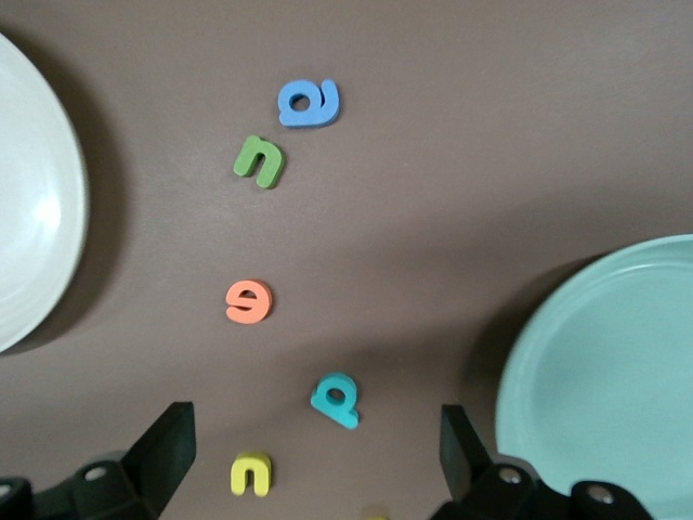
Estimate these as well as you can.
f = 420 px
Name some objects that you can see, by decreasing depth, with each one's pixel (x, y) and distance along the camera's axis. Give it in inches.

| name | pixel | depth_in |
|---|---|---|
| yellow letter | [257, 463] | 9.9 |
| teal letter | [342, 412] | 9.7 |
| teal plate | [597, 385] | 9.6 |
| orange letter | [249, 301] | 9.5 |
| white plate | [43, 187] | 9.3 |
| blue letter | [324, 106] | 9.0 |

